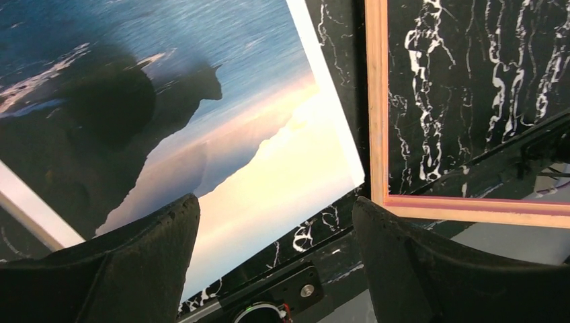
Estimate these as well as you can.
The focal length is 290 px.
Find the distance between the spot at (108,101) and the spot at (495,110).
[1] 311mm
[2] 498mm
[2] 498mm
Where along the depth axis is the spot at (65,206), counting from the camera?
[1] 361mm
[2] 248mm
[2] 248mm
State how much farther from the camera the spot at (138,75) is than the spot at (431,292).
[1] 511mm
[2] 289mm
[3] 164mm
[4] 92mm
[3] 164mm
Seen from the camera, which is farther off, the spot at (108,101) or the spot at (495,110)?
[1] the spot at (108,101)
[2] the spot at (495,110)
[2] the spot at (495,110)
Work out how far the spot at (15,152) is from the camera's viewpoint.
[1] 141mm
[2] 222mm
[2] 222mm
Let me know the depth of the spot at (132,97).
[1] 1002mm
[2] 490mm
[3] 2047mm
[4] 240mm
[4] 240mm
Find the real distance, not the image one, between the spot at (65,206) and the spot at (138,75).
[1] 216mm
[2] 601mm
[3] 130mm
[4] 361mm
[3] 130mm
Determine the distance from the spot at (15,152) to the spot at (431,292).
[1] 166mm
[2] 288mm
[2] 288mm
